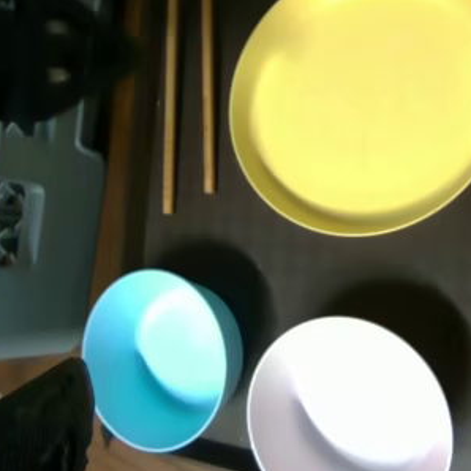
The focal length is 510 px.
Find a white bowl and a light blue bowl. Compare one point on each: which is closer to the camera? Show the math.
White bowl: at (351, 432), depth ≈ 32.2 cm
Light blue bowl: at (162, 343), depth ≈ 39.5 cm
Depths: 32.2 < 39.5
Closer: white bowl
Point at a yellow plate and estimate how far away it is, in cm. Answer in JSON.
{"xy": [372, 90], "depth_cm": 34.7}
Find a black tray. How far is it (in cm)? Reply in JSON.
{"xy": [421, 280], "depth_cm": 32.4}
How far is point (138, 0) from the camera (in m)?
0.44
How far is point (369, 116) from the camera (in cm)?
34.6
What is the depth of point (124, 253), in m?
0.42
